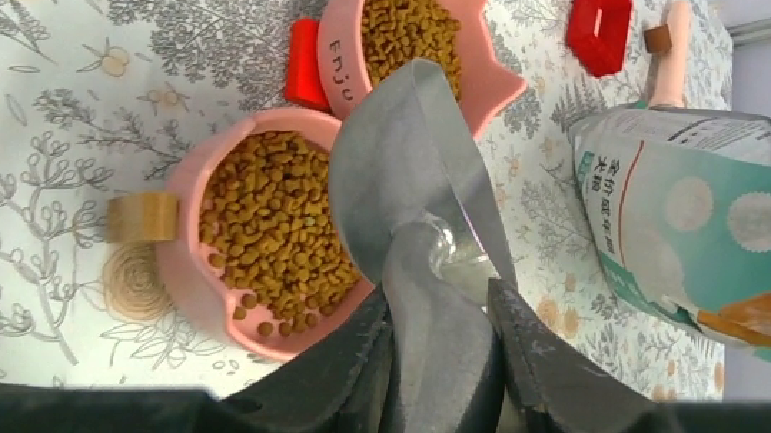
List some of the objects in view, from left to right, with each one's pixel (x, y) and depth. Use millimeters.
- wooden block: [143, 216]; 255 mm
- pink bowl: [192, 285]; 264 mm
- brown pet food: [265, 216]; 310 mm
- red plastic block: [302, 87]; 360 mm
- wooden block: [658, 40]; 768 mm
- pink handle: [673, 66]; 768 mm

